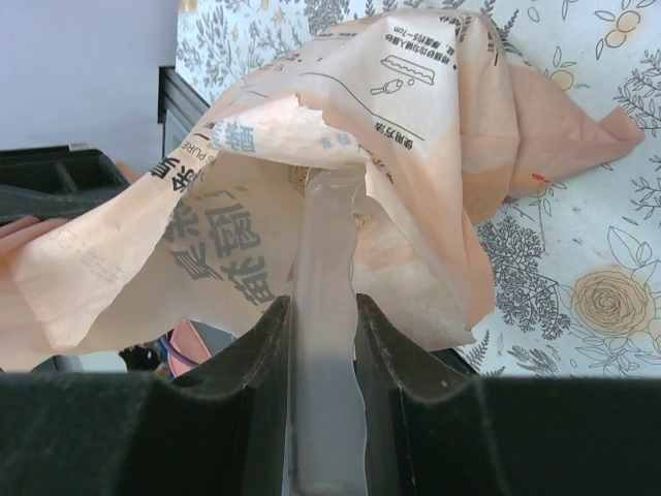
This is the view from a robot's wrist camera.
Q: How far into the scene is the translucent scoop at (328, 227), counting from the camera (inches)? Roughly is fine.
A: Close to 6 inches.
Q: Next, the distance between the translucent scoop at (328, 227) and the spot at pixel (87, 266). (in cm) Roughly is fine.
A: Around 9 centimeters, point to point.
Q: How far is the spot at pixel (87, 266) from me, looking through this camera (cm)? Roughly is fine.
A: 15 centimeters from the camera.
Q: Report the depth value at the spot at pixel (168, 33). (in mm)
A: 597 millimeters.
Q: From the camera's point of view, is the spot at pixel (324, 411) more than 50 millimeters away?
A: Yes.
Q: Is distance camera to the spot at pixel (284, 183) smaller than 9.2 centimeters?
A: No.
